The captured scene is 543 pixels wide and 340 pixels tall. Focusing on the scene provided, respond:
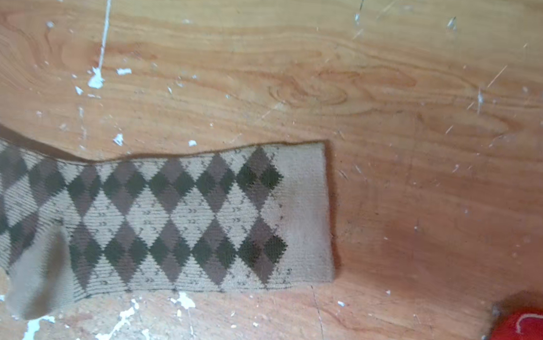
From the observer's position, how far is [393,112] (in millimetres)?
185

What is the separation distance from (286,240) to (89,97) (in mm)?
159

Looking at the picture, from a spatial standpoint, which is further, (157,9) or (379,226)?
(157,9)

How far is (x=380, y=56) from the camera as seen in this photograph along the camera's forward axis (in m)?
0.191

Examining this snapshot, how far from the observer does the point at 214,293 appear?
0.186 metres

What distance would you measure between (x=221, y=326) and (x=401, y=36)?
18.4 cm

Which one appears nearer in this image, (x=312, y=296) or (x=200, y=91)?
(x=312, y=296)

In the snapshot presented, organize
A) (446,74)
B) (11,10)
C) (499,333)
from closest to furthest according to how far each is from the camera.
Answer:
(499,333)
(446,74)
(11,10)

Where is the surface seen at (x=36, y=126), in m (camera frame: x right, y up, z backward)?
(-0.162, 0.028, -0.223)

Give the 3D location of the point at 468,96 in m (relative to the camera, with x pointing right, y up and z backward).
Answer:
(0.106, 0.036, -0.180)

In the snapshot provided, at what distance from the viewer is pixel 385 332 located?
16.8 centimetres

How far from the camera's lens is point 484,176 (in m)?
0.172

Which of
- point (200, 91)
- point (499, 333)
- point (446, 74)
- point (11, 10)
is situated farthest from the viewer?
point (11, 10)

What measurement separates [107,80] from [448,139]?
0.698 feet

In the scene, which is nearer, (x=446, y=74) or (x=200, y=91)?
(x=446, y=74)

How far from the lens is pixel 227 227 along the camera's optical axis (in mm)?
188

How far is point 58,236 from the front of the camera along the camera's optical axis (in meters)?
0.207

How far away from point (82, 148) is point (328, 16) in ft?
0.577

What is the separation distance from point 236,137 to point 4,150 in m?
0.165

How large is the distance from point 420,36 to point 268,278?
0.502 ft

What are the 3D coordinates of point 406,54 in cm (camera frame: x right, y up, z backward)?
(7.6, 6.0, -18.9)

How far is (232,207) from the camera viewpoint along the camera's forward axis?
0.190 metres

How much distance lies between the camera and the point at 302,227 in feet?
0.585
